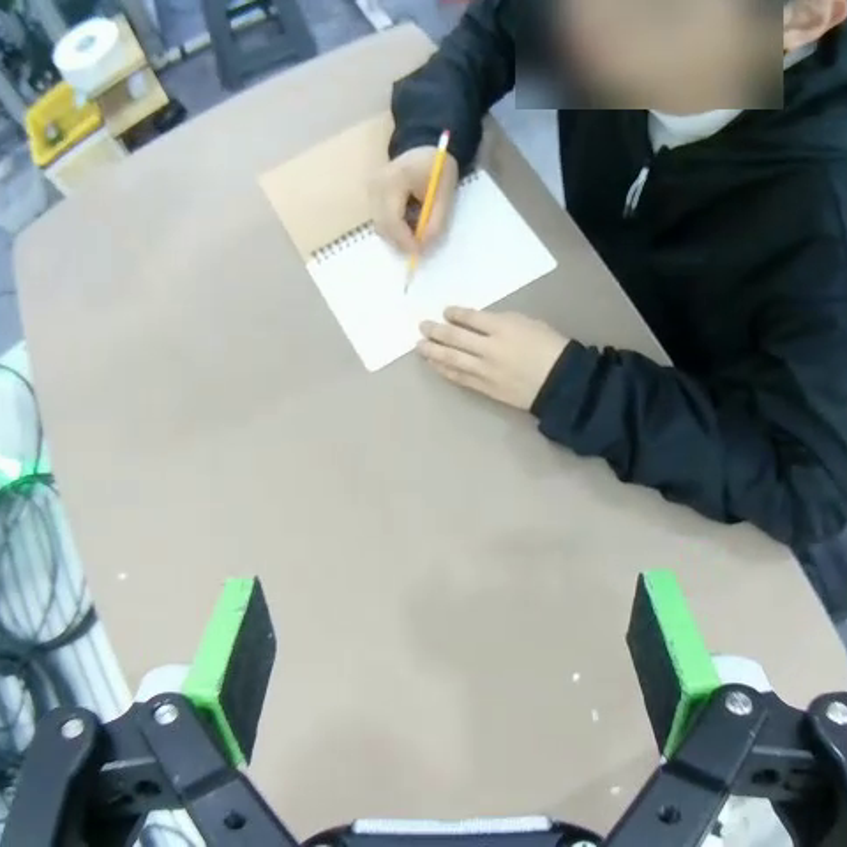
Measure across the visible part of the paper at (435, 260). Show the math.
True size ≈ 20.9 cm
Endpoints: (335, 318), (518, 214)
Size in pixels = sqrt((518 - 335)^2 + (318 - 214)^2) = 210 px
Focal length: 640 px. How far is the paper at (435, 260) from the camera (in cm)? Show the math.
Distance from the camera = focal length * true size / size in pixels = 640 * 20.9 / 210 = 63.7 cm
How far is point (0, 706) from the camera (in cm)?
59.9
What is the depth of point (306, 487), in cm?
54.8
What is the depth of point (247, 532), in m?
0.54
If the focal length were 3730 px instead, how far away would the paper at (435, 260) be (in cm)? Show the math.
Distance from the camera = focal length * true size / size in pixels = 3730 * 20.9 / 210 = 371.2 cm
